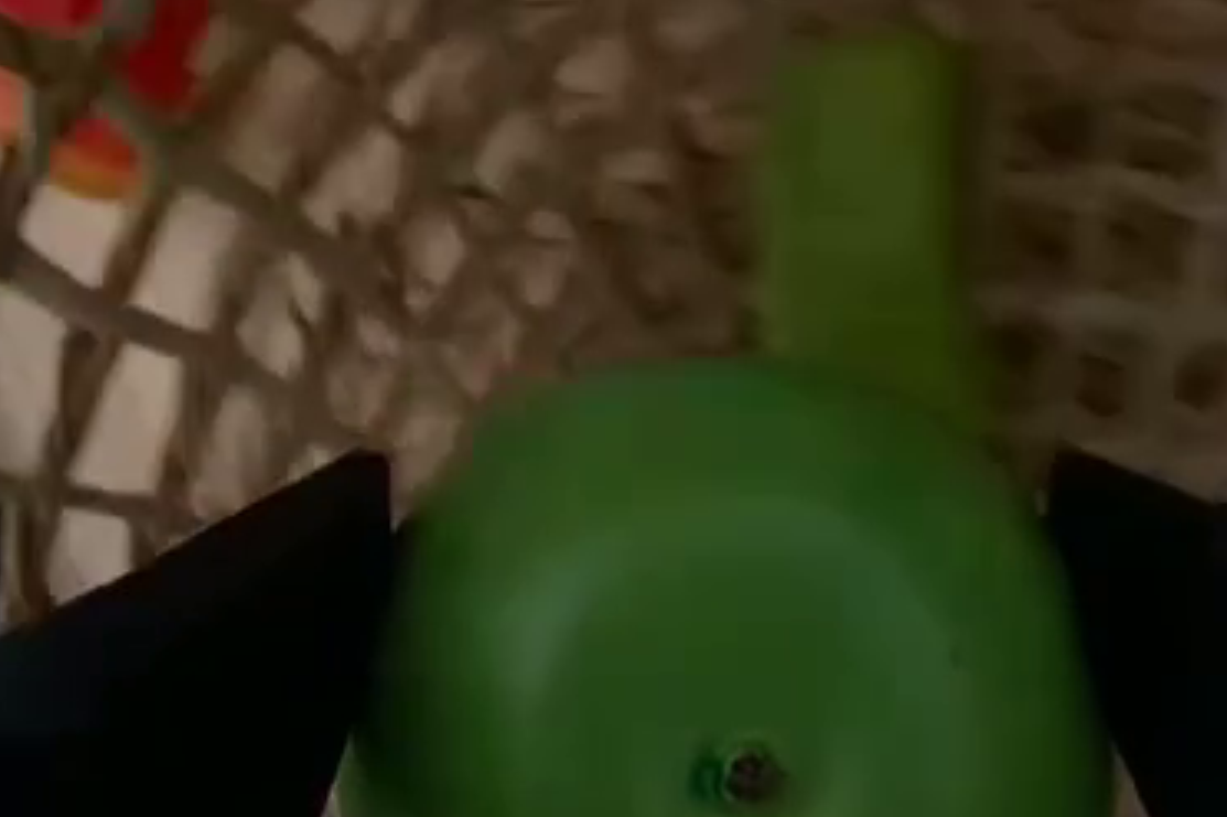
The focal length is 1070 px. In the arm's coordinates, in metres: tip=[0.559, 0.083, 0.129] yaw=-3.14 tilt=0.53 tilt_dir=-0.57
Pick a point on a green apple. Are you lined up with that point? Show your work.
Green apple: at (732, 636)
Spot straight below the gripper: (739, 516)
Offset right in the picture ≈ 0.009 m
Offset up in the picture ≈ -0.003 m
Picture right, in the arm's axes = (cos(yaw), sin(yaw)) = (cos(-3.14), sin(-3.14)) = (-1.000, -0.002)
Picture up, in the arm's axes = (-sin(yaw), cos(yaw)) = (0.002, -1.000)
Move = offset right × picture right + offset up × picture up = 0.009 × (-1.000, -0.002) + (-0.003) × (0.002, -1.000) = (-0.009, 0.003) m
Goal = tip + move = (0.559, 0.083) + (-0.009, 0.003) = (0.550, 0.086) m
Distance to move = √((-0.009)² + 0.003²) = 0.009 m
Lined up (within 0.02 m)? 0.009 < 0.02, so yes
